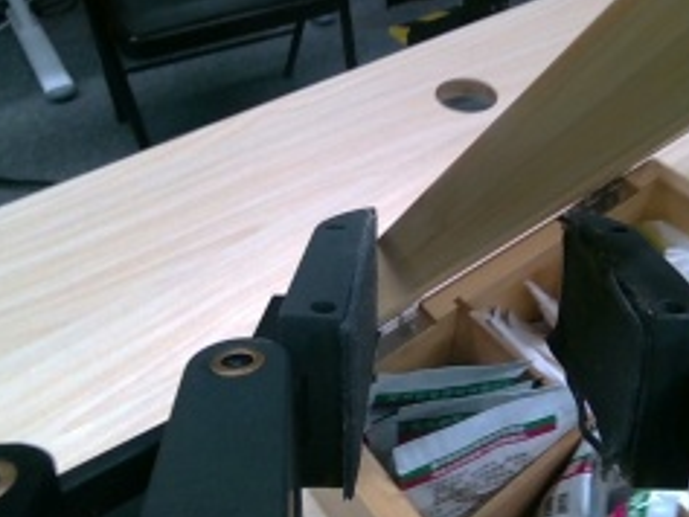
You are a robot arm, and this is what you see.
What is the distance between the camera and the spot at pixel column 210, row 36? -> That's 107.4 centimeters.
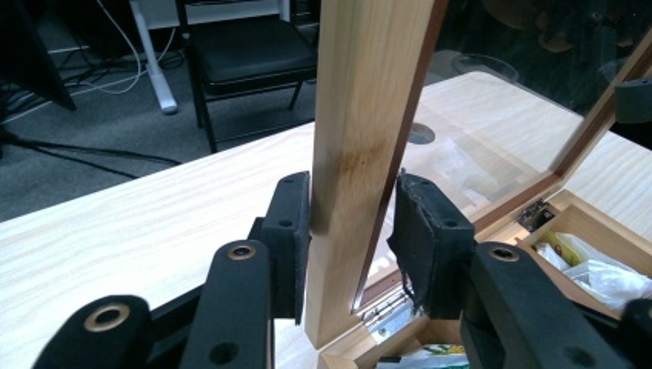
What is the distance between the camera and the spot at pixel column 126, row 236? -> That's 29.1 centimeters.
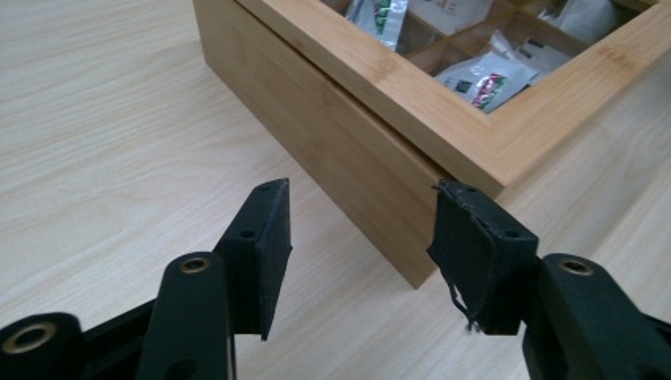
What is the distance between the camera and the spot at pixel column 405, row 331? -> That's 16.8 centimeters.
